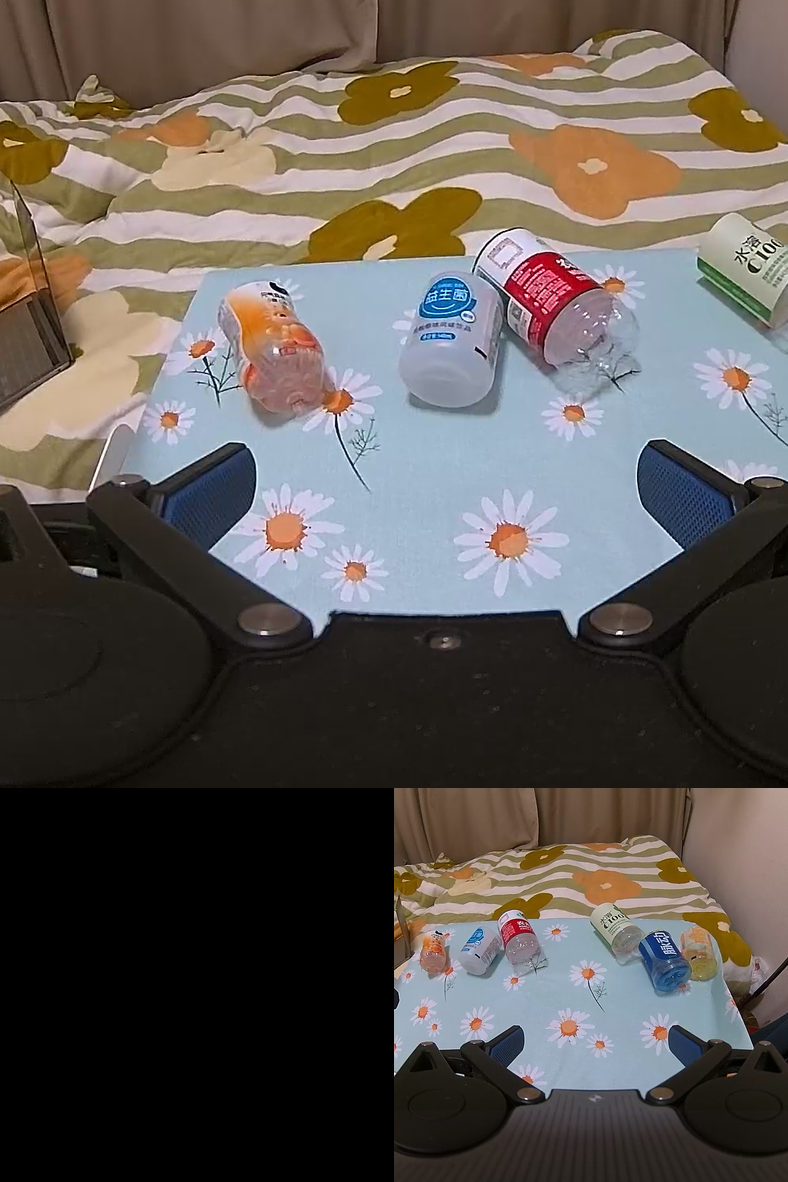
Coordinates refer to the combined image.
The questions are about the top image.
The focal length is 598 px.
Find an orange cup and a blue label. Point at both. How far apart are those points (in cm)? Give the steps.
Orange cup: pixel (275, 346), depth ≈ 36.3 cm
Blue label: pixel (447, 299), depth ≈ 38.1 cm
Difference across the image ≈ 11.2 cm
Depth difference = 38.1 - 36.3 = 1.8 cm
Distance = sqrt(difference across the image^2 + depth difference^2) = sqrt(11.2^2 + 1.8^2) = 11.3 cm
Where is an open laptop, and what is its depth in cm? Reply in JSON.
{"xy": [7, 350], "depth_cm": 70.1}
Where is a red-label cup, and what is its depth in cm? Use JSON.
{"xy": [554, 310], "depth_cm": 37.8}
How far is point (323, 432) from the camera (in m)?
0.380
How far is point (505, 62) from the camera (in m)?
1.310
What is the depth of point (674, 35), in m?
1.437
